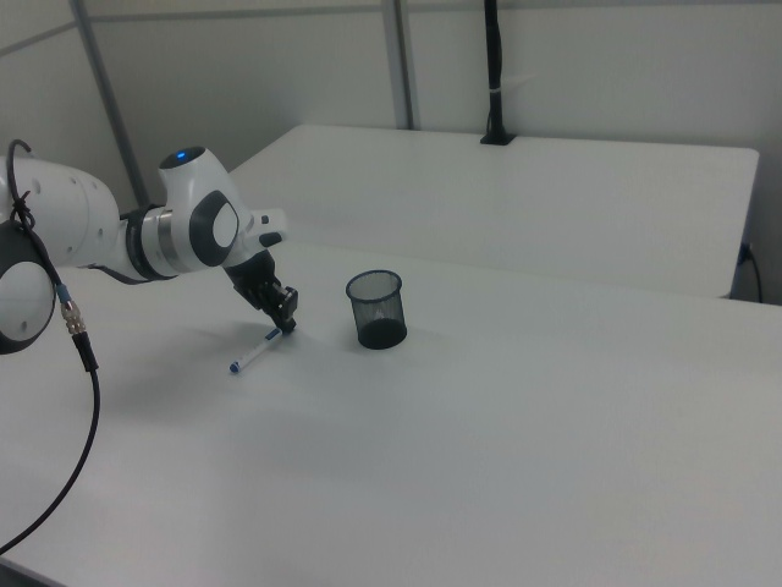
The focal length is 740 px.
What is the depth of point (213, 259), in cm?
100.4
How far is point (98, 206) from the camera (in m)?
0.775
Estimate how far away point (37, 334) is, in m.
0.650
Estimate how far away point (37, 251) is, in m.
0.657
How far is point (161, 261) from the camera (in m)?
0.997
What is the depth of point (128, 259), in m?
1.004
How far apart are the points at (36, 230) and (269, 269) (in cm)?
48.1
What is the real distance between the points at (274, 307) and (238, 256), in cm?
13.1
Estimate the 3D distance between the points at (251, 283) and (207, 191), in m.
0.185
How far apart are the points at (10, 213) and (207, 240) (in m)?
0.322
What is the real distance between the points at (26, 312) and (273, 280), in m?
0.563
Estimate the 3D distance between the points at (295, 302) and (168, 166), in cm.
30.2
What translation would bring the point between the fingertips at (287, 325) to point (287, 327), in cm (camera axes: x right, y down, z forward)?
0.3, 0.1, -2.1
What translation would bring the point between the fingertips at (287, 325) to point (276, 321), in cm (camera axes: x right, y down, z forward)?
-1.7, -0.9, -0.9
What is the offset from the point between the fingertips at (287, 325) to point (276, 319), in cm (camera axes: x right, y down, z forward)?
-1.7, -1.1, -1.0
